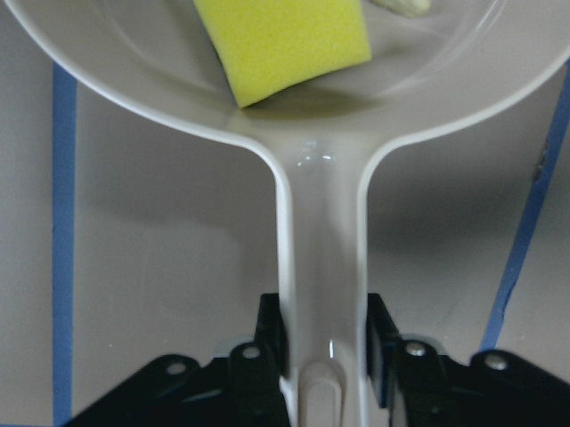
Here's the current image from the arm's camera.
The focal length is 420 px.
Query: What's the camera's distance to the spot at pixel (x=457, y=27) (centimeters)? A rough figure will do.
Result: Approximately 19cm.
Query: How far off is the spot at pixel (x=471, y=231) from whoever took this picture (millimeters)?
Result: Approximately 227mm.
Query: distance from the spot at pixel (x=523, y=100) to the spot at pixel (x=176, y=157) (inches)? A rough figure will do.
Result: Approximately 7in.
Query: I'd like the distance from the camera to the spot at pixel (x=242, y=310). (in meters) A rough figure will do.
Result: Approximately 0.22m.
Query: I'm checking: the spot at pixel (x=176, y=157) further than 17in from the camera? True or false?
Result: False.
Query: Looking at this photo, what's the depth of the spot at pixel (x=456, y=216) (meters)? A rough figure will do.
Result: Approximately 0.22m.
